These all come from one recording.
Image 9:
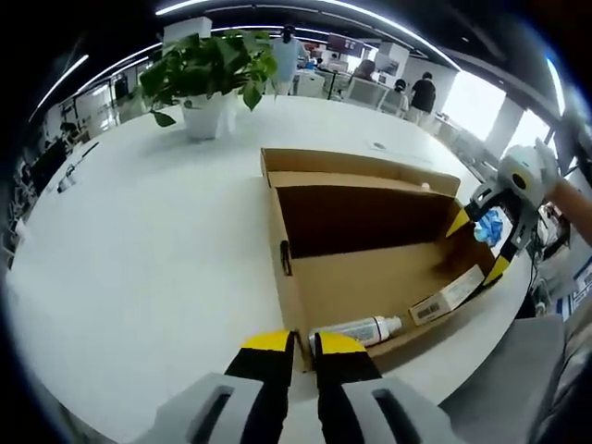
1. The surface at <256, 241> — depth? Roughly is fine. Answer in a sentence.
The camera is 245mm from the surface at <256, 241>.
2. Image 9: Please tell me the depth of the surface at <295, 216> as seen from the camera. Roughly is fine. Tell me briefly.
Depth: 205mm.
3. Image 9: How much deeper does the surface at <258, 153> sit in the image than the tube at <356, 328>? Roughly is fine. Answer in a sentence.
The surface at <258, 153> is 209mm farther back.
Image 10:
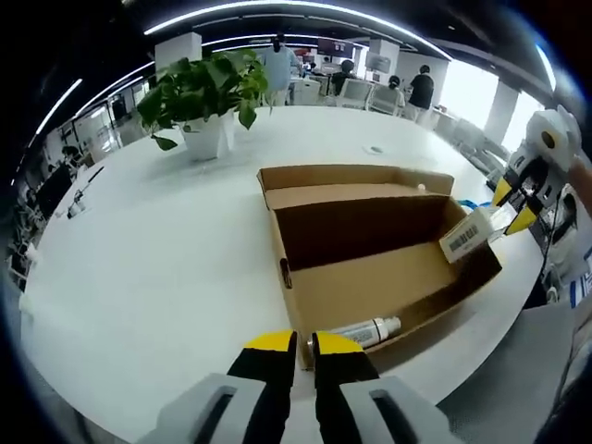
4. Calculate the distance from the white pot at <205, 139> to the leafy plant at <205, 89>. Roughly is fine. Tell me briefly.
Close to 147mm.
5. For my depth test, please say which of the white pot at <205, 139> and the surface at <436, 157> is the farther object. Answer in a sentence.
The surface at <436, 157> is the farther one.
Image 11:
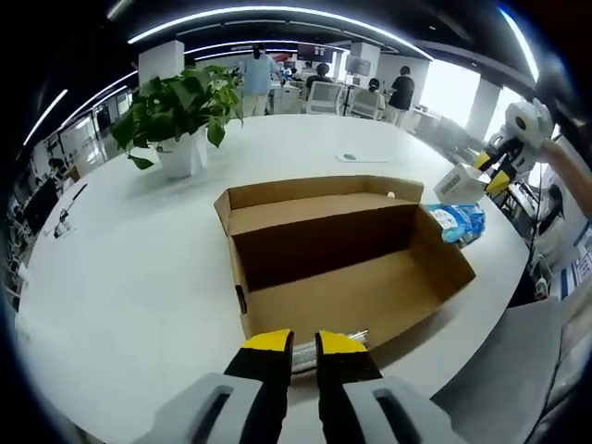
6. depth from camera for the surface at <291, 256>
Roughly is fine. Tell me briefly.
Roughly 258mm.
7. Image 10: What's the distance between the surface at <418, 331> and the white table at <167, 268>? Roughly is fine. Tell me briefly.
Estimated: 372mm.
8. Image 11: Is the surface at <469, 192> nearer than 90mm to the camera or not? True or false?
false
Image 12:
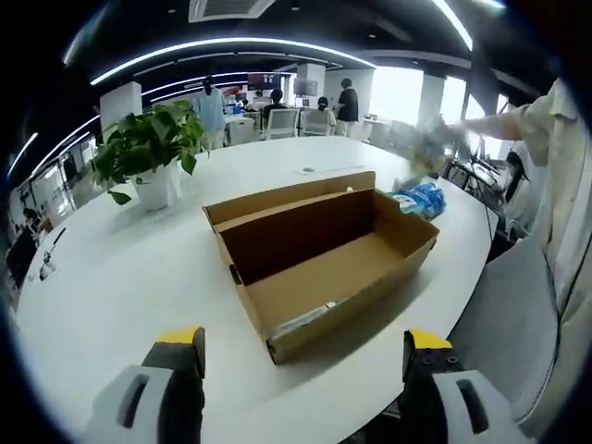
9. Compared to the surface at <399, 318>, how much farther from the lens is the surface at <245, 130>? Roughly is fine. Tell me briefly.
Close to 2365mm.
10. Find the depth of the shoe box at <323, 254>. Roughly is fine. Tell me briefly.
Approximately 332mm.
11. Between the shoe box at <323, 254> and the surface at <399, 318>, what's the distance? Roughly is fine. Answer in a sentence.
It's about 163mm.
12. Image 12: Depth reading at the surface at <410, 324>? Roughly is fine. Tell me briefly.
Looks like 233mm.
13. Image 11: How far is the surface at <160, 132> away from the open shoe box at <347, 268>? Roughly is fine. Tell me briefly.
Looks like 449mm.
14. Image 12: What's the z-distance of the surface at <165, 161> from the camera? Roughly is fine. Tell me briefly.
Maybe 363mm.
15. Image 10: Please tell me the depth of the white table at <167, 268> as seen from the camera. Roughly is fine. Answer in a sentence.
The camera is 242mm from the white table at <167, 268>.
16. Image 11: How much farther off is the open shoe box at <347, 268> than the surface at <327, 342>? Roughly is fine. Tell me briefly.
Approximately 198mm.
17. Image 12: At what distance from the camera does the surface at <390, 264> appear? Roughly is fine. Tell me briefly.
About 321mm from the camera.
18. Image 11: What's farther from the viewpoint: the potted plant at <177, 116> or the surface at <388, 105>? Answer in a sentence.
The surface at <388, 105> is deeper.
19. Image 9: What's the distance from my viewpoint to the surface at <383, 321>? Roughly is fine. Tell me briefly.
Roughly 174mm.
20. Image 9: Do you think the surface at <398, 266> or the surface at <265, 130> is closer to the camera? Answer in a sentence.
That would be the surface at <398, 266>.
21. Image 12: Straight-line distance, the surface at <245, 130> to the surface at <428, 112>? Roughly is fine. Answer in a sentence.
It comes to 3980mm.
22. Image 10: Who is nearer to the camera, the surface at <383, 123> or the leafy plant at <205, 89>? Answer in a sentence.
The leafy plant at <205, 89> is closest.
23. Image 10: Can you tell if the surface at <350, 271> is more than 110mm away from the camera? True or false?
true
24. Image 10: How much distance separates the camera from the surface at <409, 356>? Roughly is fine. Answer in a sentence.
It's 188mm away.
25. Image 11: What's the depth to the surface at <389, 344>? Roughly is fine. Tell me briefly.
Depth: 219mm.
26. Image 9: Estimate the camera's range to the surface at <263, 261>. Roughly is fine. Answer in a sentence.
The surface at <263, 261> sits about 230mm away.
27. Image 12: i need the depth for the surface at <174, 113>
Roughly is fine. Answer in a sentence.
That's 292mm.
